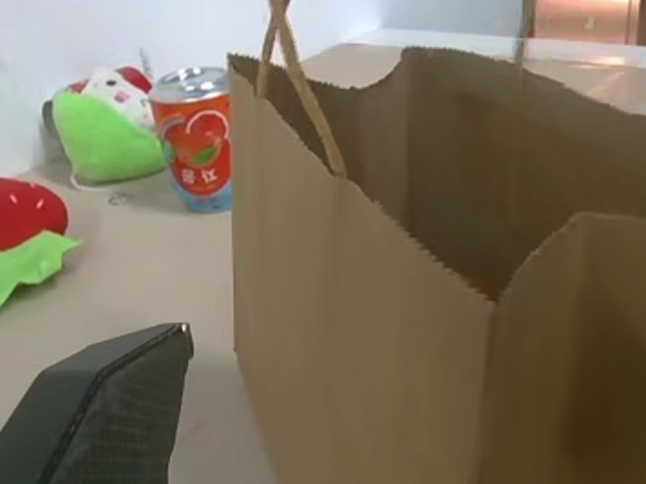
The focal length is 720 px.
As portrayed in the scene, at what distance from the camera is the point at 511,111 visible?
0.872 feet

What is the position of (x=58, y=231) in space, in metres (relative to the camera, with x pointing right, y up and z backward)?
(-0.161, 0.006, -0.456)

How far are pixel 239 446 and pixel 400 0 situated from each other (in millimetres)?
782

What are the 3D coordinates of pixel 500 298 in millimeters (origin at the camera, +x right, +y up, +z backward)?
(27, -9, -109)

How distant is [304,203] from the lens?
0.620 ft

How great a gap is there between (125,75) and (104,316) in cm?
28.4

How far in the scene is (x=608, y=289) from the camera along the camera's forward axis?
11.7cm

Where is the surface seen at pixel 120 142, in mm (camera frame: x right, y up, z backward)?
(-147, 72, -548)

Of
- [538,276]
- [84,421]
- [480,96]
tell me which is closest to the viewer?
[84,421]

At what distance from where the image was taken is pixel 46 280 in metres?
0.447

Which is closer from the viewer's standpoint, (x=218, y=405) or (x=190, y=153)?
(x=218, y=405)

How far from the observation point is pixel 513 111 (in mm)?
265

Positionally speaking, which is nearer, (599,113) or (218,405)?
(599,113)

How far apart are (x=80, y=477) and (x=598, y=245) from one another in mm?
86

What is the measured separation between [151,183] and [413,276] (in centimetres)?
45.5

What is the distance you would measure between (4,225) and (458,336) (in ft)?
1.258

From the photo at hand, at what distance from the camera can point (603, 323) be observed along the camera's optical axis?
4.66 inches

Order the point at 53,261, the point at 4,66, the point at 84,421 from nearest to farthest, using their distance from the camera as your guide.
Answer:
the point at 84,421 → the point at 53,261 → the point at 4,66

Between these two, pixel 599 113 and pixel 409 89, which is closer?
pixel 599 113

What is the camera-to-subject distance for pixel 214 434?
0.292 m

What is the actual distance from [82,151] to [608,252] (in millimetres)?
495

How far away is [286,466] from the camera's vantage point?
0.807 ft

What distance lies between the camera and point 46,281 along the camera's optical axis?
17.51 inches
